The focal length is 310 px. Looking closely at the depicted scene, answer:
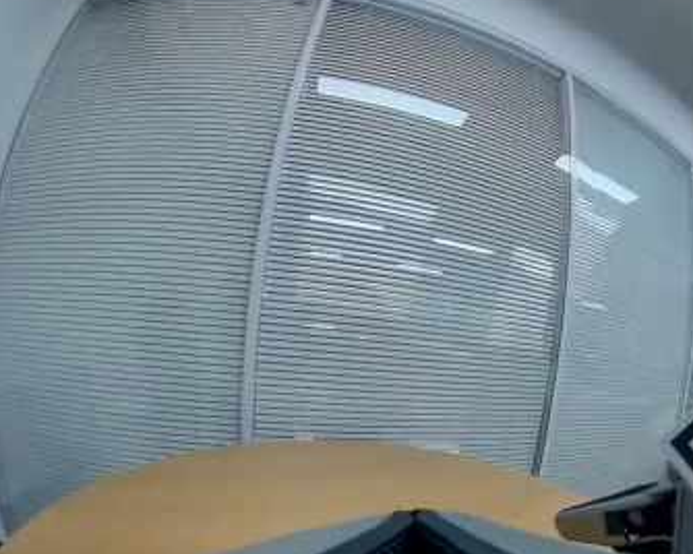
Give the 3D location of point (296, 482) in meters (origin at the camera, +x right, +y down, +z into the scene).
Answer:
(-0.116, 0.393, 0.534)

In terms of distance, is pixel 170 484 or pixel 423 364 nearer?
pixel 170 484

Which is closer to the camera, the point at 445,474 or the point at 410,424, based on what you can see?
the point at 445,474

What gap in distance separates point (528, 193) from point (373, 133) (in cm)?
60.9

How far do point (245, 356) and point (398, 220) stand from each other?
625mm

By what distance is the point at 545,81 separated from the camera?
1187 mm

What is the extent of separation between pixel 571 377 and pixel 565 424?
20.6 centimetres

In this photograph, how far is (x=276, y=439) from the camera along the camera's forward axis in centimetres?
87.3

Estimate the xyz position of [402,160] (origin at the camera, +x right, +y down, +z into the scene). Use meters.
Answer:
(0.173, -0.395, 1.049)

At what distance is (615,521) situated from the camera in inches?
4.62

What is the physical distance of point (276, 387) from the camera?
902mm

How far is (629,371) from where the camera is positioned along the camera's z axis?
40.02 inches

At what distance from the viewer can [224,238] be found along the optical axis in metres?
0.96

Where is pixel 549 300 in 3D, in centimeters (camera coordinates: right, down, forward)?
(75.8, 5.9, 102.6)

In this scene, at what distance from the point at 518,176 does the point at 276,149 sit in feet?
2.79

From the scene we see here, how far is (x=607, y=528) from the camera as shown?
121 millimetres

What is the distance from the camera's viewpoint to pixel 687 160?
125.3 centimetres

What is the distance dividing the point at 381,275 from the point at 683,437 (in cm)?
89.8

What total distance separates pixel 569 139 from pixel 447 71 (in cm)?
58.9

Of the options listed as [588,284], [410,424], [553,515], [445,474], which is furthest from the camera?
[588,284]

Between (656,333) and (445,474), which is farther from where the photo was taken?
(656,333)

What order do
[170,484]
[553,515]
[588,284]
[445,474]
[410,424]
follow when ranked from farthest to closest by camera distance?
1. [588,284]
2. [410,424]
3. [445,474]
4. [170,484]
5. [553,515]

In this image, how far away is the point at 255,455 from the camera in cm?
66.1
